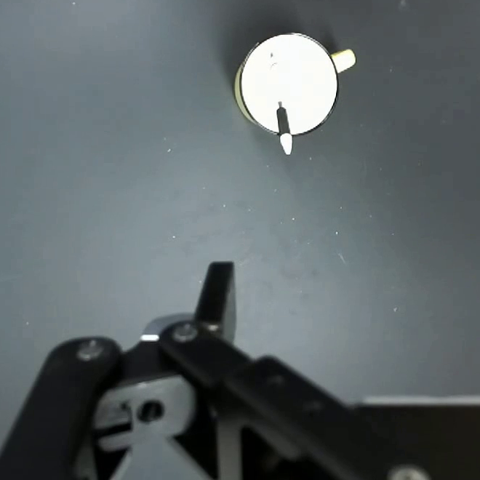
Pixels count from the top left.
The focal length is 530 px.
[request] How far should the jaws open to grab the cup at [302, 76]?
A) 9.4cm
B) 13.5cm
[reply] A)
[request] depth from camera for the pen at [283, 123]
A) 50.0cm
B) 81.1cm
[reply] A)
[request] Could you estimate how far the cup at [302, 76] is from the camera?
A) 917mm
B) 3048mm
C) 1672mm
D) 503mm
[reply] D)
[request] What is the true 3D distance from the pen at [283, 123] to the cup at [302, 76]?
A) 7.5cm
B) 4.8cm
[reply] B)
